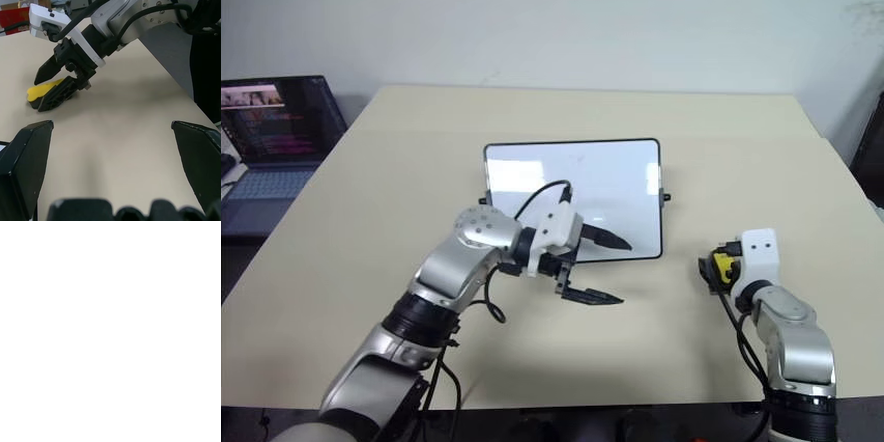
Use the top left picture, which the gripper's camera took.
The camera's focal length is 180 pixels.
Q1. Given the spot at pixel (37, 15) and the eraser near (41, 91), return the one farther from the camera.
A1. The eraser near (41, 91).

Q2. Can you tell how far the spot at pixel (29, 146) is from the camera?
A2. 2.7 inches.

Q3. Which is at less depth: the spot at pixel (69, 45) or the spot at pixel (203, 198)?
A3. The spot at pixel (203, 198).

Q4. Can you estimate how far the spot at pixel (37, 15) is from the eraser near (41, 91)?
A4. 4.7 inches.

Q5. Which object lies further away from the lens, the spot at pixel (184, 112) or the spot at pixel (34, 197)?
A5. The spot at pixel (184, 112).

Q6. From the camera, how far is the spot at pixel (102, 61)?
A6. 9.7 inches.

